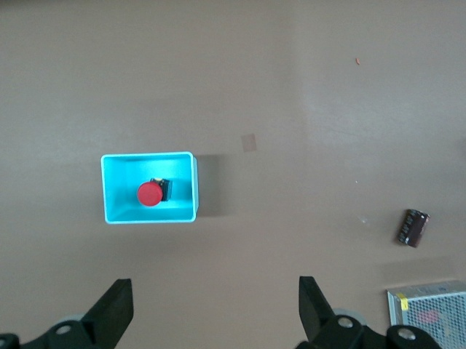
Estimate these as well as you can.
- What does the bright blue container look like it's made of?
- It looks like it's made of plastic.
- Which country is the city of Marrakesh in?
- Morocco
- Measure the sideways offset of the cyan box at [113, 190] from the jaws. (in inches)
- left by 7.5 inches
- How much reach is still needed along the approach axis to get level with the cyan box at [113, 190] in inches?
- 11.8 inches
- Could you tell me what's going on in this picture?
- Seen from above, a bright blue tray holding a red, round-topped object sits on a plain greyish-brown surface, with a small black object and a mesh-sided container off to the right and black gripper parts along the bottom edge.
